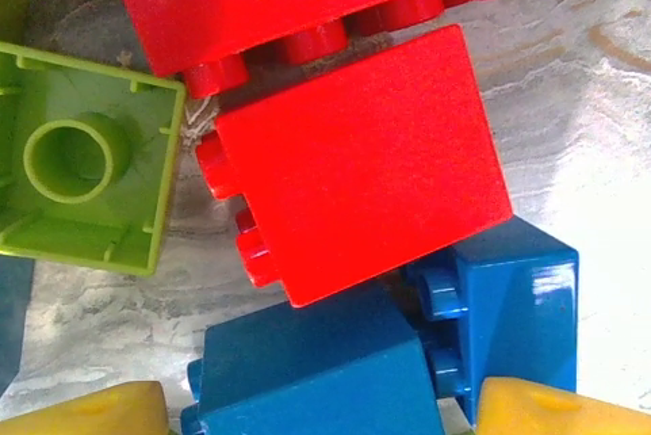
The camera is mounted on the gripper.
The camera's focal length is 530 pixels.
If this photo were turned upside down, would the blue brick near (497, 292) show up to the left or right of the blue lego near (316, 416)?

left

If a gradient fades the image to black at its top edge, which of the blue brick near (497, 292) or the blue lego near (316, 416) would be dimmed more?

the blue brick

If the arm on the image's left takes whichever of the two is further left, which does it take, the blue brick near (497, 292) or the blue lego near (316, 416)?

the blue lego

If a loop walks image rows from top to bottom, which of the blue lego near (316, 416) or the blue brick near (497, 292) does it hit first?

the blue brick

